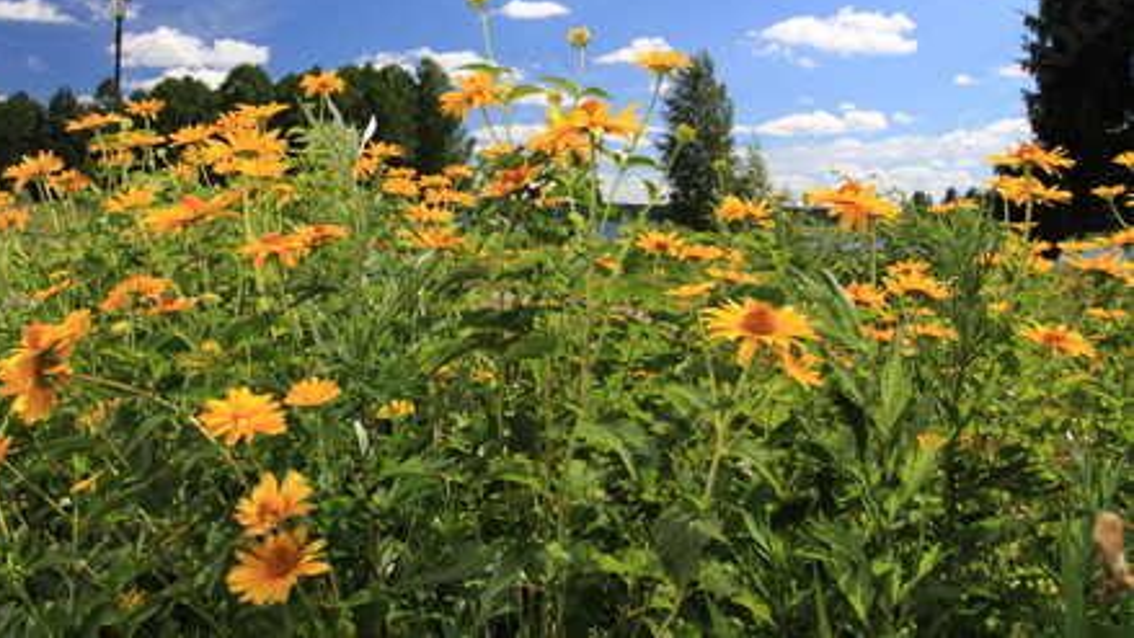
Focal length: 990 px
Distance from camera to the surface at [541, 187] minus distance to the green leaf at [683, 543]: what is it? Report lengths in inches. Leave out the unit. -> 10.4
Straight-line distance, the surface at [600, 145] to the green leaf at [683, 543]? Report lengths in inches. Leave out the unit. -> 17.4
At what distance from the camera does the surface at [858, 202] appear? Report lengths in inches. Leave out the unit. -> 43.1
What's the depth of the surface at [600, 145] in this frame? Report lengths in inches. Leave out the unit. -> 43.1
